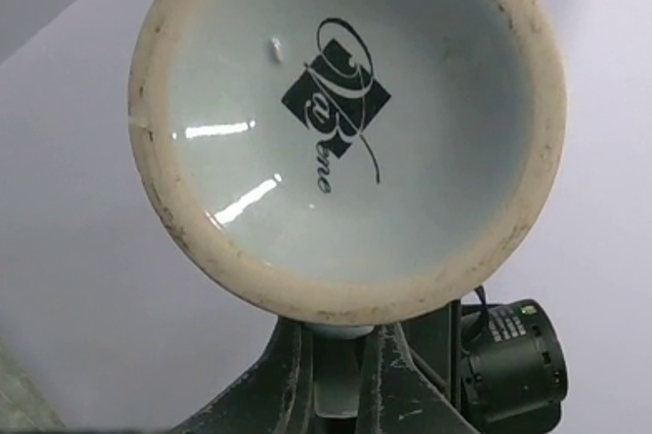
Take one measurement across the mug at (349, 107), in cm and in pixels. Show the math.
Real size: about 6.6 cm
Edges: (130, 107), (564, 107)
Size in the image = 564 - 130 = 434 px
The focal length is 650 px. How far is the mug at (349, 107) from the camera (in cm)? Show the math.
Distance = focal length * real size / size in the image = 650 * 6.6 / 434 = 9.9 cm
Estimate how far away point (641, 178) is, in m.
0.771
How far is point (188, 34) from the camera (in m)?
0.096
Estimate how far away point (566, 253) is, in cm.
77.8
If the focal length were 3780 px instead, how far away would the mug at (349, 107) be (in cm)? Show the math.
Distance = focal length * real size / size in the image = 3780 * 6.6 / 434 = 57.5 cm
